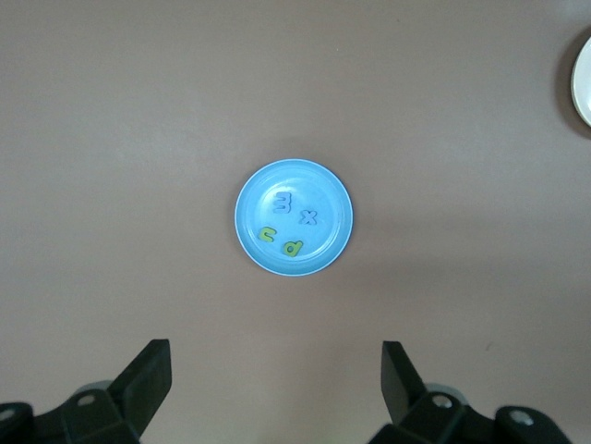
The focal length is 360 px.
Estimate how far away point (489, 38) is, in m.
0.597
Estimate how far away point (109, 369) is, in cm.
66.9
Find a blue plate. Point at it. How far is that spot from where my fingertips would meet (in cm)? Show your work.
Where the fingertips would meet: at (275, 361), depth ≈ 16.4 cm
Blue plate: at (294, 210), depth ≈ 62.6 cm
Forward = object depth - fingertip depth = 62.6 - 16.4 = 46.2 cm
Right of the fingertips ≈ 0.3 cm
Down from the fingertips ≈ -8.9 cm
Distance = √(forward² + right² + down²) = √(46.2² + 0.3² + (-8.9)²) = 47.1 cm
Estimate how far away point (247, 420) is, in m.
0.685
